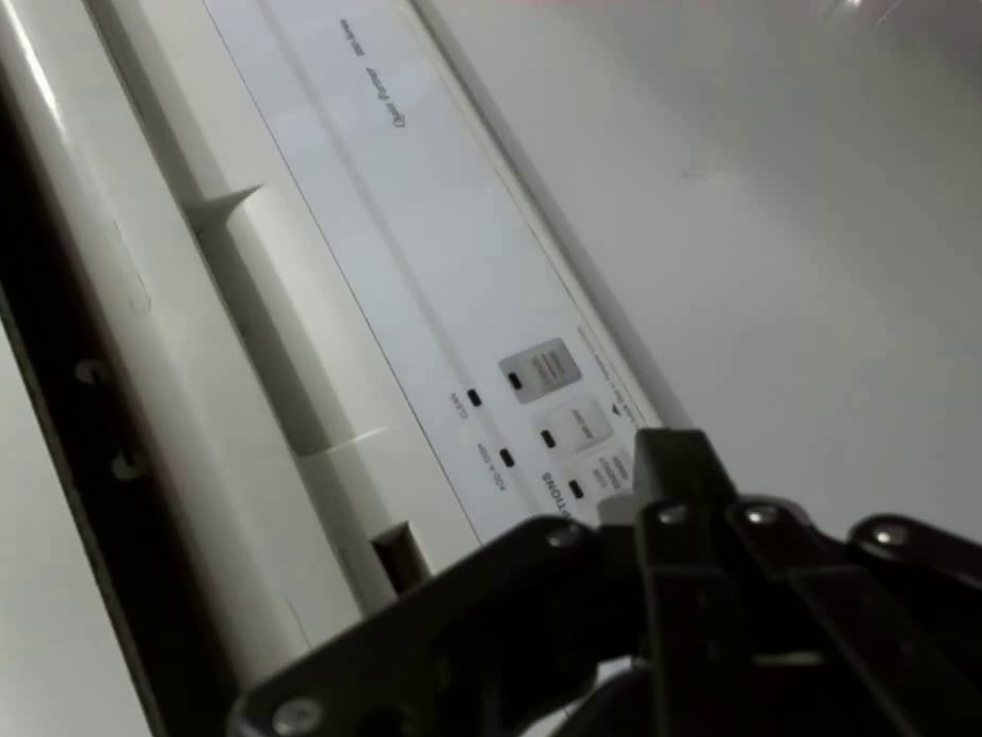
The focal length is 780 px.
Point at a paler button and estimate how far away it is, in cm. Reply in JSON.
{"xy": [580, 426], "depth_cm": 25.3}
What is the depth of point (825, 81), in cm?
43.2
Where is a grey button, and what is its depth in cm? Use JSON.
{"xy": [554, 365], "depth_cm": 26.0}
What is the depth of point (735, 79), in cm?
39.5
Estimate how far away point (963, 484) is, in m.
0.322
